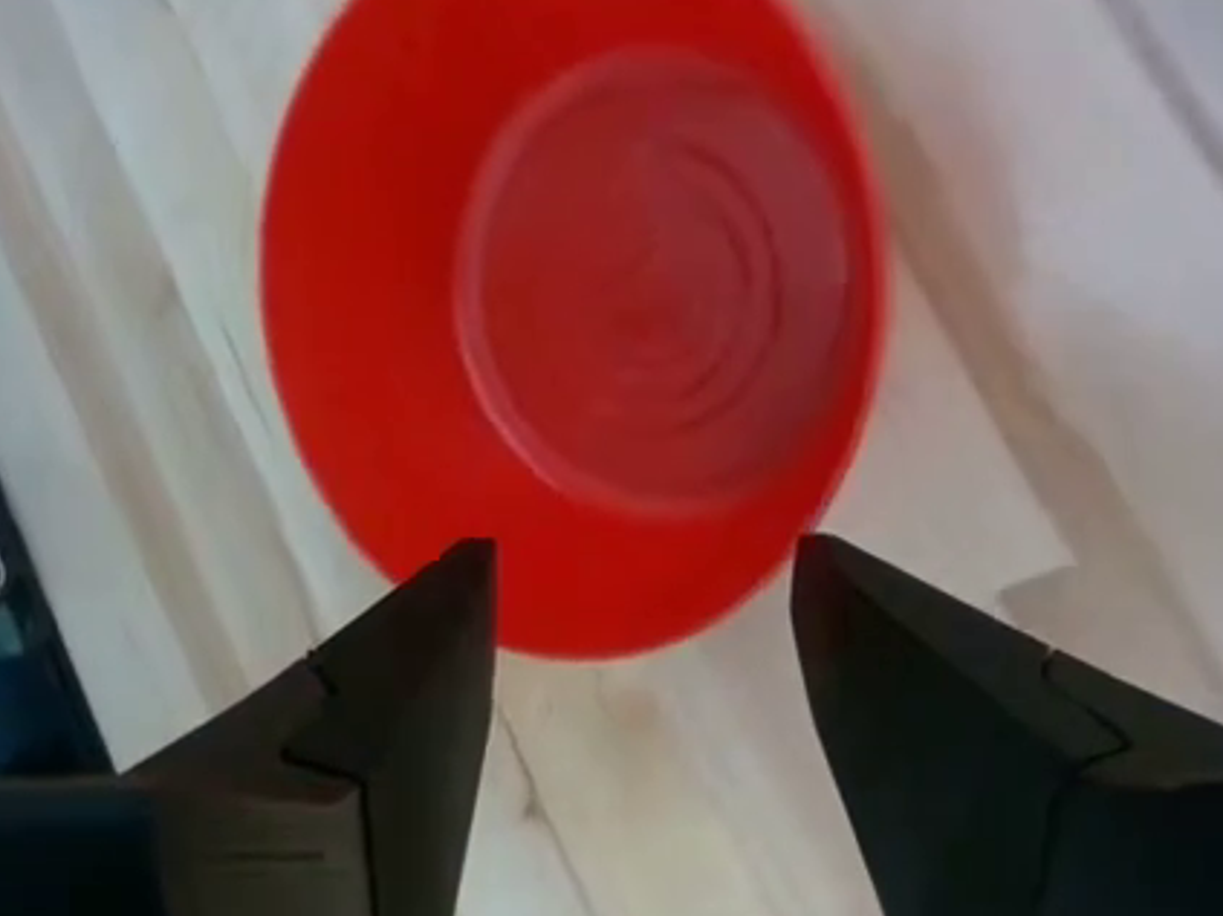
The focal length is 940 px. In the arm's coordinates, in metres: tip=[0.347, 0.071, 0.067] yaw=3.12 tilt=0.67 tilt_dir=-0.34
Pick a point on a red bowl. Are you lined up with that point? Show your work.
Red bowl: at (573, 229)
Going straight down, the gripper lands at: (886, 483)
Gap right in the image ~ -0.064 m
Gap up in the image ~ 0.046 m
Image right, in the arm's axes = (cos(yaw), sin(yaw)) = (cos(3.12), sin(3.12)) = (-1.000, 0.022)
Image up, in the arm's axes = (-sin(yaw), cos(yaw)) = (-0.022, -1.000)
Move = gap right * image right + gap up * image up = -0.064 * (-1.000, 0.022) + 0.046 * (-0.022, -1.000) = (0.063, -0.047) m
Goal = tip + move = (0.347, 0.071) + (0.063, -0.047) = (0.410, 0.024) m
Length of the move = sqrt(0.063**2 + (-0.047)**2) = 0.079 m
Lined up (within 0.02 m)? 0.079 >= 0.02, so no
